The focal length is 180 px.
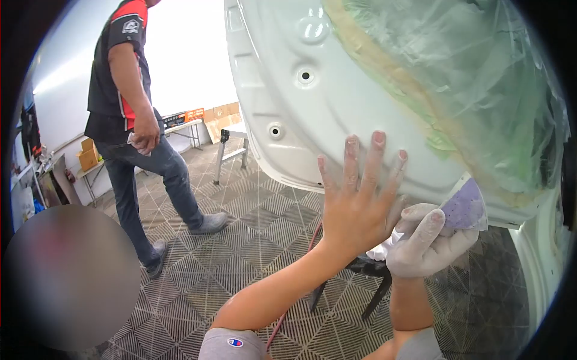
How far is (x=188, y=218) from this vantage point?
2.974ft

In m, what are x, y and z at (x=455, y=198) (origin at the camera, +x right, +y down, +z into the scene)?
(0.140, 0.013, 0.116)

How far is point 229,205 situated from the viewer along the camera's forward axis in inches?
52.59

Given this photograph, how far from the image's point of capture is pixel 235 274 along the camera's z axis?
830 mm

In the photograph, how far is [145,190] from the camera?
4.958ft

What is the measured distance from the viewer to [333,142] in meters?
0.203

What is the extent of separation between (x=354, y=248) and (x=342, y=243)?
18mm

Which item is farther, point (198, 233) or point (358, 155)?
point (198, 233)

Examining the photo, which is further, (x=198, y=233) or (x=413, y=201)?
(x=198, y=233)

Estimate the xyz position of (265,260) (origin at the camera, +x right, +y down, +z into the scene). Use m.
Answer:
(-0.166, 0.413, 0.920)

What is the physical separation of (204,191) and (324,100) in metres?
1.570

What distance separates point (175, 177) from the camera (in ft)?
2.383

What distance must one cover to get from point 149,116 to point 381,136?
1.889 ft

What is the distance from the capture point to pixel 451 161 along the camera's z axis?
162 millimetres

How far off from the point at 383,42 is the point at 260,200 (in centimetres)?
137.0

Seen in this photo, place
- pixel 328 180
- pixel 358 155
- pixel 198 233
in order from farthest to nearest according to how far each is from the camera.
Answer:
pixel 198 233 > pixel 328 180 > pixel 358 155

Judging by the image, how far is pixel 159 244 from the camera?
858mm

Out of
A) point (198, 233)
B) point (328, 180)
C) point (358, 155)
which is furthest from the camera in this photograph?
point (198, 233)

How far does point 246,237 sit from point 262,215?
232 mm

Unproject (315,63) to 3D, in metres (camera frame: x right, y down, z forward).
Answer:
(0.021, -0.126, 0.161)

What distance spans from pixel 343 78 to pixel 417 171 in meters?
0.137

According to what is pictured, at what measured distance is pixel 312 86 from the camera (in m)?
0.178
